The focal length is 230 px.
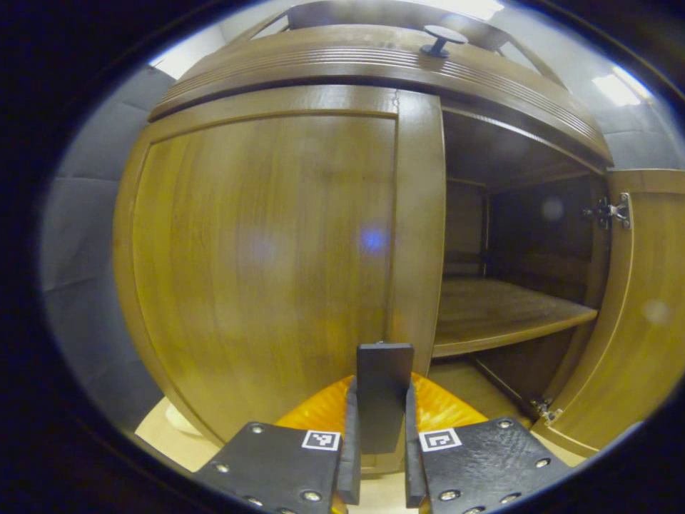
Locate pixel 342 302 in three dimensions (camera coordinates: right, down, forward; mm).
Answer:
(0, 32, 141)

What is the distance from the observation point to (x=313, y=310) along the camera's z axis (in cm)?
14.2

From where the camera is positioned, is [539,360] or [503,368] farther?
[503,368]

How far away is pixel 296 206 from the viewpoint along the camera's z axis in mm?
139

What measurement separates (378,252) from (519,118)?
22.4 cm

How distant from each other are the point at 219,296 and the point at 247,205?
0.238ft

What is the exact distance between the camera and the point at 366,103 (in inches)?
5.46

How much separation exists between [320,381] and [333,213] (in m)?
0.136

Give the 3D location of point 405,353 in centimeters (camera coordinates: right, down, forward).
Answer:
(3.2, 5.7, 10.6)

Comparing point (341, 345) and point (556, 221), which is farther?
point (556, 221)

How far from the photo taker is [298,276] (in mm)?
141

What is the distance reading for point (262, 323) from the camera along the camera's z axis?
0.143 metres

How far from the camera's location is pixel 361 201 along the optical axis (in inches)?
5.45

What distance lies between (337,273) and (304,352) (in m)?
0.067

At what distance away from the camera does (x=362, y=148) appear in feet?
0.447

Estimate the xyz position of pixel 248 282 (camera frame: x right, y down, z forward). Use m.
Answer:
(-0.062, 0.018, 0.141)

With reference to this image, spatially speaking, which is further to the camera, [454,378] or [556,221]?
[454,378]

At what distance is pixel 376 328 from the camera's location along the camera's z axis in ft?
0.463

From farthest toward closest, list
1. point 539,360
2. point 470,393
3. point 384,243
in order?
point 470,393
point 539,360
point 384,243

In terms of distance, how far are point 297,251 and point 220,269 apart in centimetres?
5.7

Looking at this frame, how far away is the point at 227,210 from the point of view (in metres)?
0.138

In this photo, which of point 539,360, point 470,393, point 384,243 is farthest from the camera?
point 470,393

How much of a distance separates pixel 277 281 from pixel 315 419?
0.311ft
